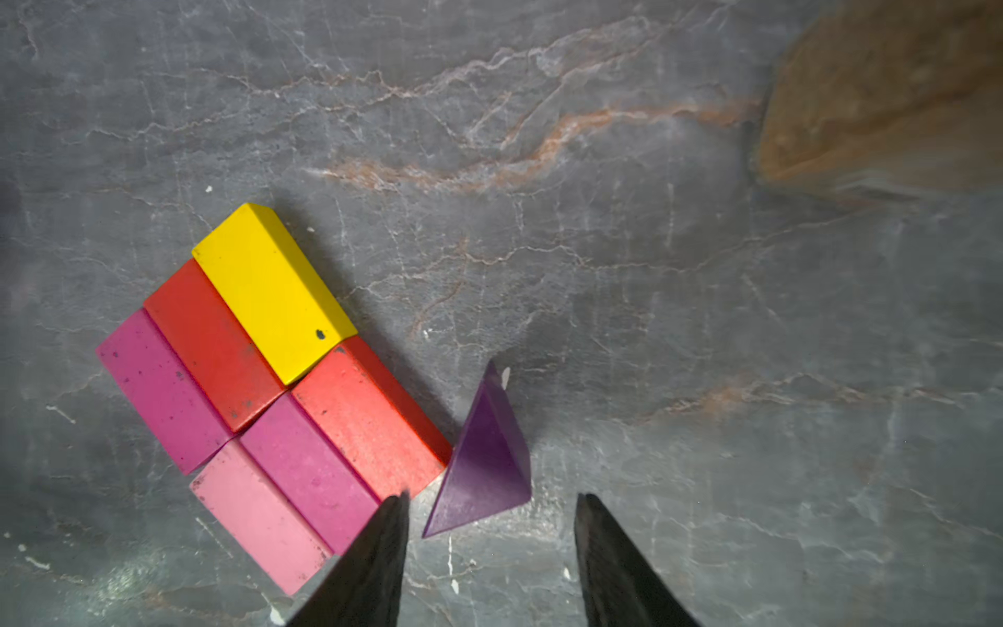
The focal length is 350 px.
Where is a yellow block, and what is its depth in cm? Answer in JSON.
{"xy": [259, 270], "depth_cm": 13.4}
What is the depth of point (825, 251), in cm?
13.0
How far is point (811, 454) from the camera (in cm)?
13.7
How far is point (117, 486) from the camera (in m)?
0.16
